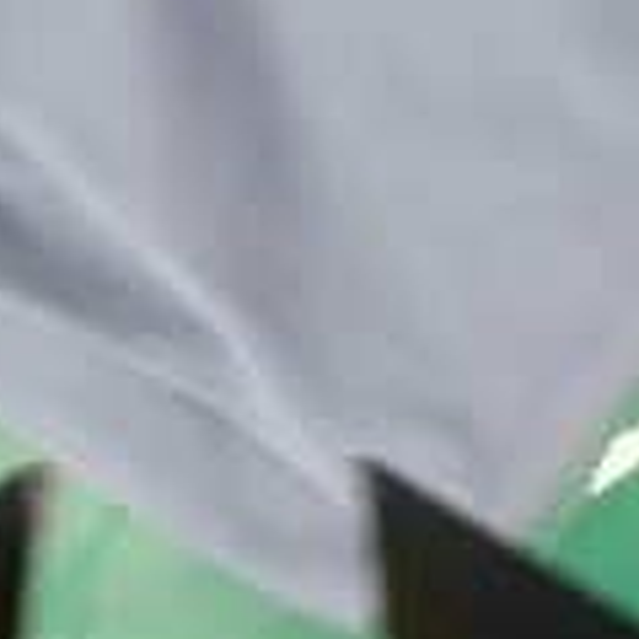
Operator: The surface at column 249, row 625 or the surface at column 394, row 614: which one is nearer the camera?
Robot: The surface at column 394, row 614
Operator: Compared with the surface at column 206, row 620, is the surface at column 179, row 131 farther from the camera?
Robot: No
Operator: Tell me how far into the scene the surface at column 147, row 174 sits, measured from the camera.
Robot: 0.320 m
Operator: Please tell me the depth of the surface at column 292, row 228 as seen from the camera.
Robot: 0.320 m
